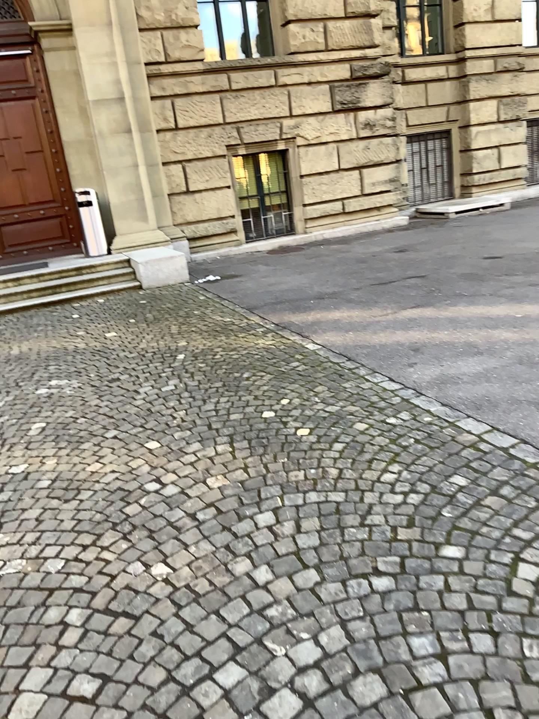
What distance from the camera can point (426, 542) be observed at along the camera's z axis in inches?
90.4

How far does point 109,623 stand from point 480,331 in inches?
138

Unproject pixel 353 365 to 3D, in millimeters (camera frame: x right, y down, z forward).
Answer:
(609, 96, 4246)

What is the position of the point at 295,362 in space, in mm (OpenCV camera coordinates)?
(198, 80, 4449)

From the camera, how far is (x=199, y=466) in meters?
3.11

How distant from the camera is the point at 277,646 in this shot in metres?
1.92

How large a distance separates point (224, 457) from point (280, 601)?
1.13 meters

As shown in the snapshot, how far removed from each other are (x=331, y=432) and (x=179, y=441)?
87cm

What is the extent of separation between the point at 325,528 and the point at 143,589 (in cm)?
76

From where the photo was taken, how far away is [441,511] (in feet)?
8.11

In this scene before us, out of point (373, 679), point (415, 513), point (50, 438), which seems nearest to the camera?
point (373, 679)

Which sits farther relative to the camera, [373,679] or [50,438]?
[50,438]

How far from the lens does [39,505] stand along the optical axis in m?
2.94

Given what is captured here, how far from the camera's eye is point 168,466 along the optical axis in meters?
3.15

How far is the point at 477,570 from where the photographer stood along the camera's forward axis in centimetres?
212

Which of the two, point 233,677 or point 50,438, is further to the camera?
point 50,438

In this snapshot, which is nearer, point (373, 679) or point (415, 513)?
point (373, 679)

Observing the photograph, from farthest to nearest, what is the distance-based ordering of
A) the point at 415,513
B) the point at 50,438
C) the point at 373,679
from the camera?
the point at 50,438
the point at 415,513
the point at 373,679

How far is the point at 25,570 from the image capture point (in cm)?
246

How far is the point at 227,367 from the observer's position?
14.8 ft

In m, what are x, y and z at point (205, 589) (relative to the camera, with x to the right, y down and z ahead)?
(-0.24, 0.88, 2.21)

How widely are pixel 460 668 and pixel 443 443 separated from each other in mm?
1400

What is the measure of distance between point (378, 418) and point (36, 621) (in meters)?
2.00
